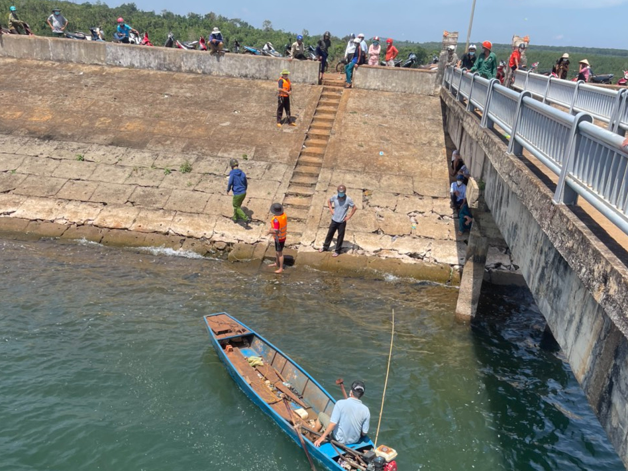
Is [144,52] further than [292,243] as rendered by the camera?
Yes

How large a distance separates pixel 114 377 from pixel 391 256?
8369 millimetres

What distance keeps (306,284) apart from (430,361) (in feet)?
14.2

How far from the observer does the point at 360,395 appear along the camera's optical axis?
7212mm

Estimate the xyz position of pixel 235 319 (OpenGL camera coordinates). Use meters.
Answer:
(-1.74, -1.87, -11.11)

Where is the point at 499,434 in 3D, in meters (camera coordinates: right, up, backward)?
(3.21, -3.45, -8.66)

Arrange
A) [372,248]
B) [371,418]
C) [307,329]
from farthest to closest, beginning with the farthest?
[372,248] > [307,329] > [371,418]

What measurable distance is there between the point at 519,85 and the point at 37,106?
19190mm

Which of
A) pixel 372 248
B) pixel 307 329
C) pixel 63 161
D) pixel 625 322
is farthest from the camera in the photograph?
pixel 63 161

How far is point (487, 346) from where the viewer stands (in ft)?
37.3

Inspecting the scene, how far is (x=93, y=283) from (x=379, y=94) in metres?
15.0

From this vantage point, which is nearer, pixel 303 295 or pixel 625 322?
pixel 625 322

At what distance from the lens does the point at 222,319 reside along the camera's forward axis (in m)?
11.0

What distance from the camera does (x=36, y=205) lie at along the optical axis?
53.4ft

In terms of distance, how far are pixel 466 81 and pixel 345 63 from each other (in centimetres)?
1049

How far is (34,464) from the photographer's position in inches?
292

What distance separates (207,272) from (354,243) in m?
4.45

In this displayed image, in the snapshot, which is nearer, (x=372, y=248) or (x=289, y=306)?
(x=289, y=306)

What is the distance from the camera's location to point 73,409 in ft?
28.0

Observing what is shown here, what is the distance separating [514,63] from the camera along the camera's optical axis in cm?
1956

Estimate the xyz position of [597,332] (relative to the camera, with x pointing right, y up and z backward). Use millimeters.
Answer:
(2670, -912, -4726)

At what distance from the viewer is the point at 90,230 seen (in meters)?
15.6

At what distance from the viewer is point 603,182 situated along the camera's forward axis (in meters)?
4.78
